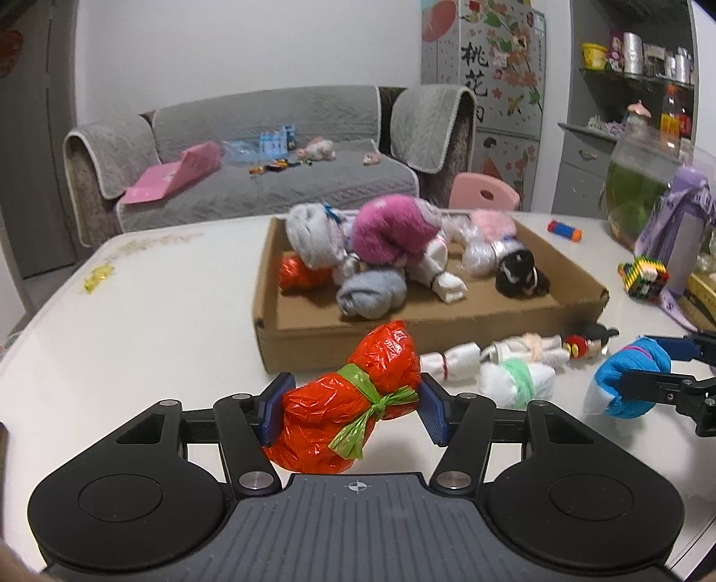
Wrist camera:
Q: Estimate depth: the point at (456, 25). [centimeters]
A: 101 cm
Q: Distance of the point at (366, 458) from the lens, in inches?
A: 8 in
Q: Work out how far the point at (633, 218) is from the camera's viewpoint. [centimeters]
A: 46 cm
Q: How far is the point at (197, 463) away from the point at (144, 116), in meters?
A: 1.81 m
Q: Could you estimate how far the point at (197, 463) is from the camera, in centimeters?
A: 18 cm
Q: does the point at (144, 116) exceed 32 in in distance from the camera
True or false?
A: true
